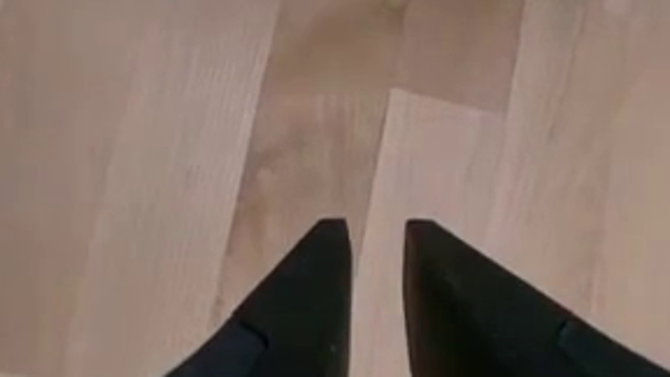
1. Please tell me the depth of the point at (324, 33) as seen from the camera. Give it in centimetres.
27.5 centimetres
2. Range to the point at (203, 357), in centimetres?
6.8 centimetres
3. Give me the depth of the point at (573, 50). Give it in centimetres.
30.0 centimetres
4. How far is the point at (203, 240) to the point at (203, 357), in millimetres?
197 millimetres
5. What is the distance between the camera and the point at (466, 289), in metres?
0.084 metres
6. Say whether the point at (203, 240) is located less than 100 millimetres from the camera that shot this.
no
